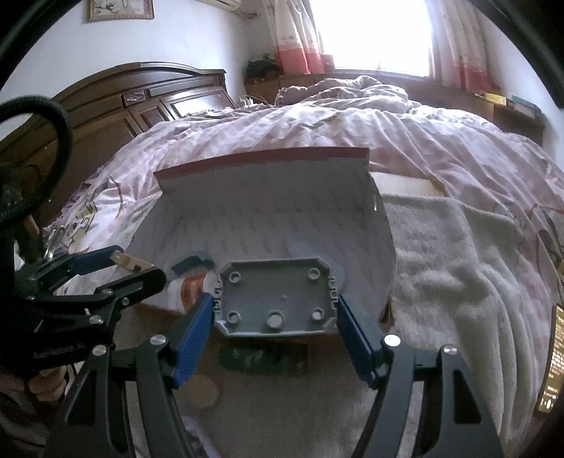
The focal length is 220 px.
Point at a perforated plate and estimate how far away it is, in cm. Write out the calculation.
Location: (284, 298)
Edge pixels: (273, 259), (276, 336)
Apparent size = √((276 - 273)² + (336 - 259)²) = 77 px
Physical size ≈ 4.4 cm
Distance from the camera = focal length · physical size / apparent size = 220 · 4.4 / 77 = 12.6 cm
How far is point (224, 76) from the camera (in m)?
1.558
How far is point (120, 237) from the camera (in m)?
0.318
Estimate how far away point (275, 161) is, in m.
0.220
